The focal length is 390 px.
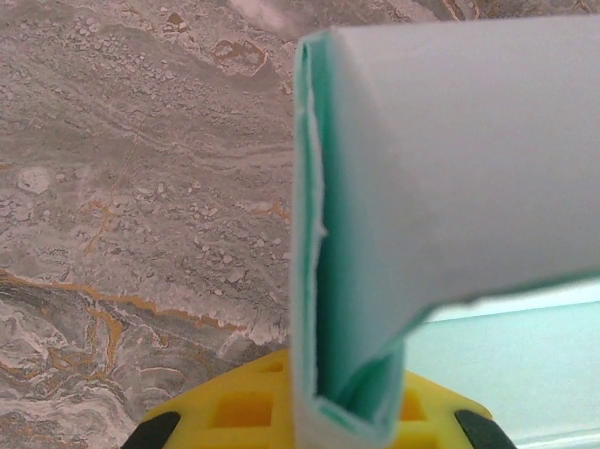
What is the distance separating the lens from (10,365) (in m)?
0.14

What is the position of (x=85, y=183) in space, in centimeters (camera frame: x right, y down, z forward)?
(-8.2, -1.6, 15.1)

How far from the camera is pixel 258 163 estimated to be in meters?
0.17

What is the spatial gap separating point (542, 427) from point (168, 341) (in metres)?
0.13

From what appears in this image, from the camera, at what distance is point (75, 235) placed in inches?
5.82

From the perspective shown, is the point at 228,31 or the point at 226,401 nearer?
the point at 226,401

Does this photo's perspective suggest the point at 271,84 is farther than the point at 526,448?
Yes

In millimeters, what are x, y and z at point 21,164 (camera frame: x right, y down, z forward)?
(-104, -22, 147)

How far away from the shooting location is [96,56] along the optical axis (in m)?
0.16

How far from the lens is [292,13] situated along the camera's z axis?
0.18 m

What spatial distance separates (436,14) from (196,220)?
0.15 metres

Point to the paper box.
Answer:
[465,164]

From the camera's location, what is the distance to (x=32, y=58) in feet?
0.50

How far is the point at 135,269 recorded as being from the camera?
0.15 meters

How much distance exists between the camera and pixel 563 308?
12.0 cm

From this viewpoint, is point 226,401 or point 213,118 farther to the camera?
point 213,118

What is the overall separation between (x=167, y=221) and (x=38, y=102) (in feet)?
0.22

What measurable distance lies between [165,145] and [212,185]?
24 mm
